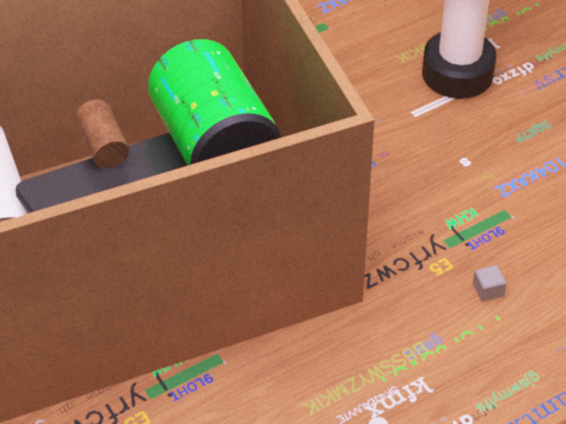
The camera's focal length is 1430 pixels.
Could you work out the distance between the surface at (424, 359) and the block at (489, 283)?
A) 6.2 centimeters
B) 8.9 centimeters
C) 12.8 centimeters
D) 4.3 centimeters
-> B
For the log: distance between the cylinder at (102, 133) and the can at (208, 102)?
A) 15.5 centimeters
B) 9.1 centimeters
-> B
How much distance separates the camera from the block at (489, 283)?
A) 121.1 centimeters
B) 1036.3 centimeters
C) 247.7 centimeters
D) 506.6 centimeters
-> A
